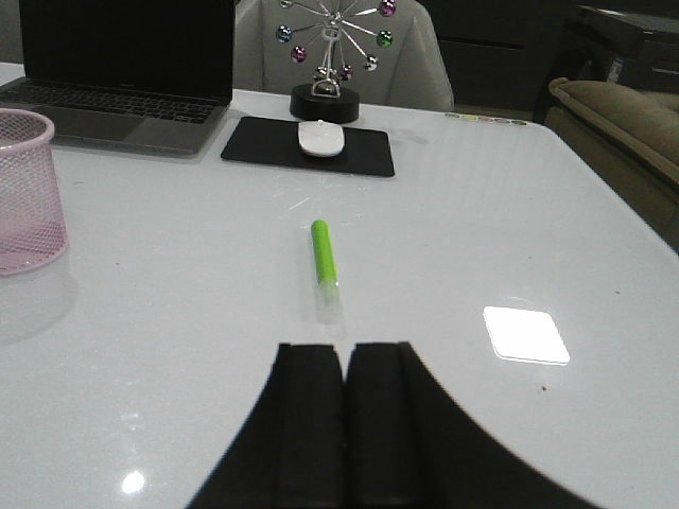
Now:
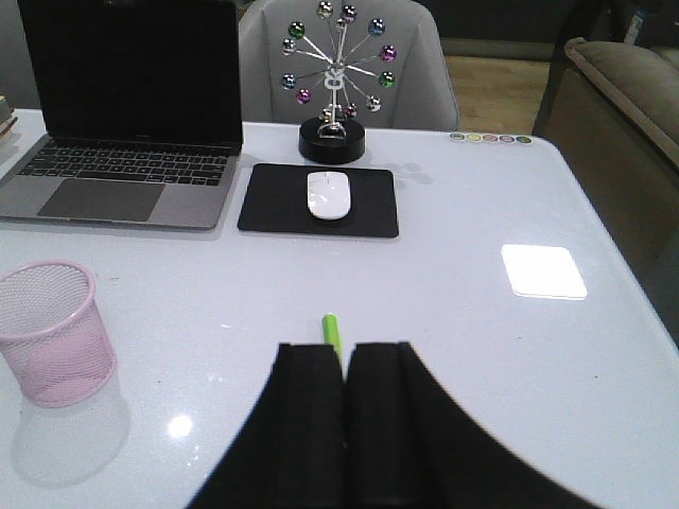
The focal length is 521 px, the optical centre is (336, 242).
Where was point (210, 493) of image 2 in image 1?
on the gripper
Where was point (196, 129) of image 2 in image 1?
[184, 80]
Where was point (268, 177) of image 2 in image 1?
[257, 125]
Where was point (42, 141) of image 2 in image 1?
[19, 81]
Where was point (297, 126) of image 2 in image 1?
[289, 95]
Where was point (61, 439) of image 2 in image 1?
out of view
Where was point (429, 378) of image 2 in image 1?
on the gripper
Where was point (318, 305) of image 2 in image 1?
[306, 220]
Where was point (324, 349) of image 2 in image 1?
on the gripper
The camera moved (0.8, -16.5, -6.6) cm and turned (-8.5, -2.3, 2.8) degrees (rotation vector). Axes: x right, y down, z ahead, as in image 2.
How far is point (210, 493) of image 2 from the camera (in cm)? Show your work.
Match in image 1: it moves with the camera, so can't triangulate
Depth: about 7.2 cm
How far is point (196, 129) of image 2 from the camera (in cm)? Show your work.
Match in image 1: (184, 80)
Lens distortion: small
Without the rotation = (184, 80) rotated by (8.5, 2.3, -2.8) degrees = (188, 1)
Shift in y = 1 - 129 = -128 px
Pixels from centre = 1 - 242 = -241 px
Depth = (focal length * move down - pixels from centre * move ahead) / shift = (521 * (-16.5) - (-241) * (-6.6)) / (-128) = (-8596.5 - 1590.6) / (-128) = -10187.1 / (-128) = 79.6 cm
